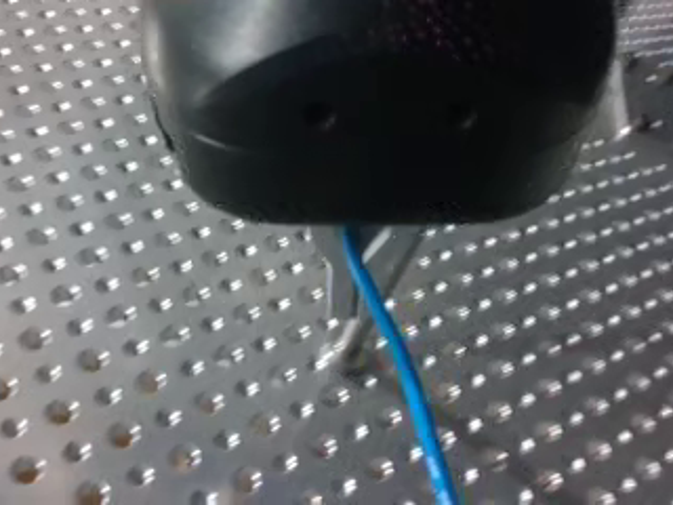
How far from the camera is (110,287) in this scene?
8.92 inches

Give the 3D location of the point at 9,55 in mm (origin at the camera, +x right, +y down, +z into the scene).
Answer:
(-150, -90, 291)

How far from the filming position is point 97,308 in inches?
8.65

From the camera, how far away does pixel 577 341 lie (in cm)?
27.6

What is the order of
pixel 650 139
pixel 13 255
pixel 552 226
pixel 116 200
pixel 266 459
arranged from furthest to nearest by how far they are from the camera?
pixel 650 139, pixel 552 226, pixel 116 200, pixel 13 255, pixel 266 459

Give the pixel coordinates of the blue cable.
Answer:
(402,369)

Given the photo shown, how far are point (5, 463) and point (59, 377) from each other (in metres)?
0.031

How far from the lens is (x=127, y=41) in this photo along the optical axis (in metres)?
0.324

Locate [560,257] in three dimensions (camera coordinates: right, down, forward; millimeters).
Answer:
(106, 3, 310)

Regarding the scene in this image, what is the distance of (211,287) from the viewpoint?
9.43 inches

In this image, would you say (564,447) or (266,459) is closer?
(266,459)

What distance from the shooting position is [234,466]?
0.197 m

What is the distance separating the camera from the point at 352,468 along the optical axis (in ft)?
0.683

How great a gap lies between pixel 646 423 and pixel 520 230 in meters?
0.102

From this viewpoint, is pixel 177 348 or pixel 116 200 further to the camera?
pixel 116 200

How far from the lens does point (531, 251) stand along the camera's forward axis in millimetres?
307

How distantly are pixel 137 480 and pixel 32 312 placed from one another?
6.9 centimetres

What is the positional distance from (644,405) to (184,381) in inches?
7.24
